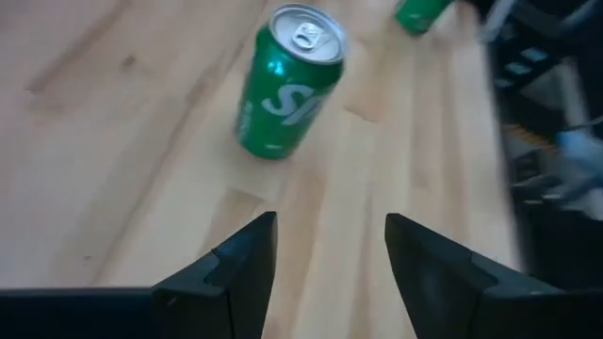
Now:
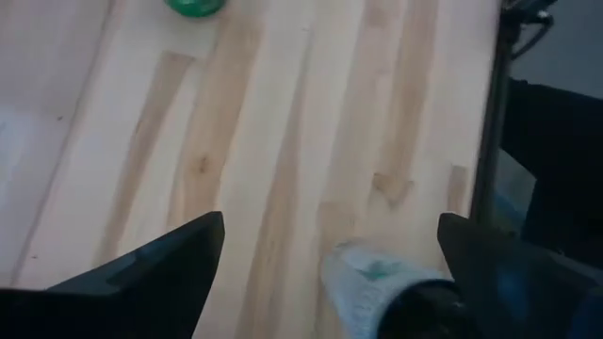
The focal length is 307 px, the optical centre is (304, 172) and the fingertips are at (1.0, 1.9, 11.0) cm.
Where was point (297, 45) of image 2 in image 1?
[358, 197]
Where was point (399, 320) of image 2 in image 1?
out of view
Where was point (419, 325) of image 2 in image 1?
out of view
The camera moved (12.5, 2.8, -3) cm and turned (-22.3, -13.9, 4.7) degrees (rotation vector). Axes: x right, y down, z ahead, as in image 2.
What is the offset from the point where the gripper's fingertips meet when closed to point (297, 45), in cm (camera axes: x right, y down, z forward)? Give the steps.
Match in image 1: (358, 197)
Lens distortion: small
Without the rotation = (358, 197) rotated by (22.3, 13.9, -4.7) degrees = (443, 62)
Shift in x = 443 − 297 = 146 px
Pixels from centre = 443 − 304 = 139 px
Depth = (focal length × move right − pixels from centre × move ahead) / shift = (307 × 12.5 − 139 × (-3)) / 146 = (3837.5 − (-417)) / 146 = 4254.5 / 146 = 29.1 cm
Right of the camera = (x − centre x) × depth / focal length = (297 − 304) × 29.1 / 307 = -0.7 cm
Down from the camera = (y − centre y) × depth / focal length = (45 − 172) × 29.1 / 307 = -12.0 cm
From the fingertips = (right, down, depth) − fingertips = (-0.7, -12.0, 29.1) − (1.0, 1.9, 11.0) = (-1.7, -13.9, 18.1) cm
Is that point where the fingertips would close? no
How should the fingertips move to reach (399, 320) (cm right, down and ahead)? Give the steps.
Match in image 1: out of view, so can't triangulate
Estimated depth ≈ 12.6 cm
Right of the camera ≈ 4.0 cm
Down from the camera ≈ 6.2 cm
From the fingertips = (right, down, depth) − fingertips = (4.0, 6.2, 12.6) − (1.0, 1.9, 11.0) = (3.0, 4.3, 1.6) cm
Is that point where the fingertips would close? no
